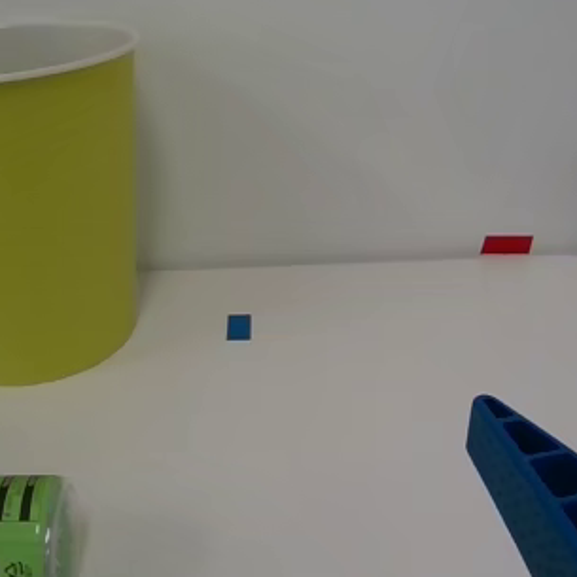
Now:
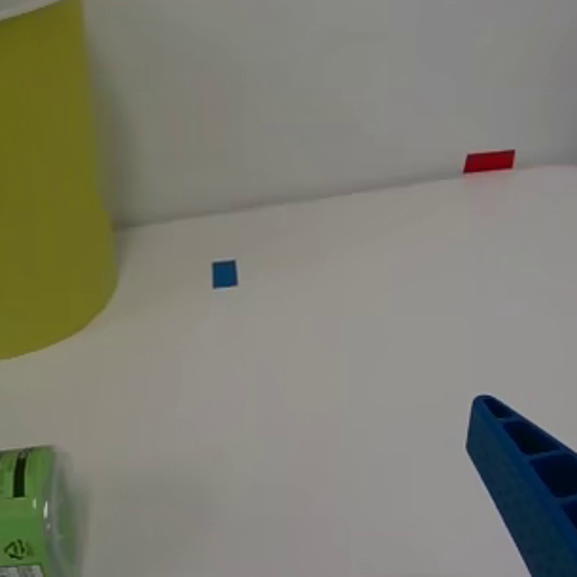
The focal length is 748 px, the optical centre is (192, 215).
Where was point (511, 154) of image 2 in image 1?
[529, 239]
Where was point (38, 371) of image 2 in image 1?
[53, 402]
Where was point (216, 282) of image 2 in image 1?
[230, 334]
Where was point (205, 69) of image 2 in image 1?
[241, 128]
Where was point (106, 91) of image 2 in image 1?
[146, 140]
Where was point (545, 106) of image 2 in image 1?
[567, 197]
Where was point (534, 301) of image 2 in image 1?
[535, 387]
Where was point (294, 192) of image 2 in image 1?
[315, 253]
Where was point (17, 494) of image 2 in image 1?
[23, 518]
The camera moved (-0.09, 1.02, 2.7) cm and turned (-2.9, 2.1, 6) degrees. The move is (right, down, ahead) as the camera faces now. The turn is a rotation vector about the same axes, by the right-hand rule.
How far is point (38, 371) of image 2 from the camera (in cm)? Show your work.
Same point in image 1: (53, 402)
Lens distortion: small
With the camera's turn undone = (53, 402) rotated by (2.9, -2.1, -6) degrees = (45, 378)
Disparity in x = 45 - 38 = 7 px, too small to triangulate
Estimated depth ≈ 49.7 cm
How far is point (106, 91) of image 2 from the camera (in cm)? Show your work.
Same point in image 1: (146, 140)
Lens distortion: small
With the camera's turn undone = (146, 140) rotated by (2.9, -2.1, -6) degrees = (108, 108)
Disparity in y = 108 - 91 = 17 px
Pixels from centre = 108 - 215 = -107 px
Depth = (focal length · move down - pixels from centre · move ahead) / disparity = (748 · 1.02 - (-107) · 2.7) / 17 = (762.96 - (-288.9)) / 17 = 1051.86 / 17 = 61.9 cm
